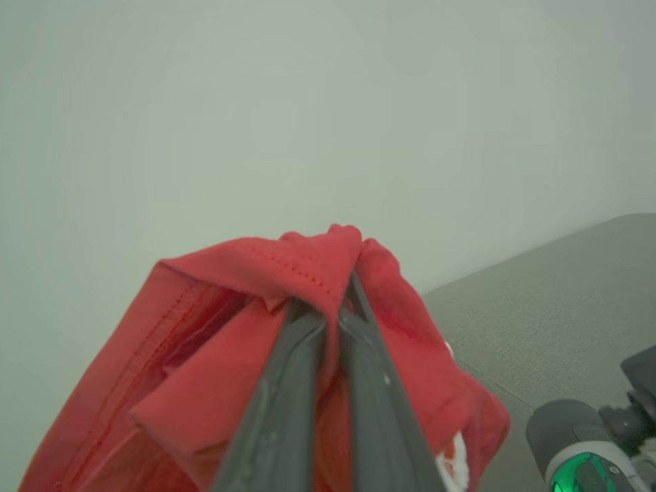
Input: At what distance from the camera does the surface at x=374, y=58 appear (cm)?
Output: Approximately 61.0 cm.
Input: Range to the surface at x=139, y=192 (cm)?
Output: Approximately 49.5 cm.
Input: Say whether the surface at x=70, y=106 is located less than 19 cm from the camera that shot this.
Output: No.
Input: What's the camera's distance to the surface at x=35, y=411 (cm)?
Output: Approximately 49.2 cm.
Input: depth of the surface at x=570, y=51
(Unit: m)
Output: Approximately 0.818 m.
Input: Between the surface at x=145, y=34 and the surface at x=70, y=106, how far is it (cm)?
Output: Approximately 14.0 cm.
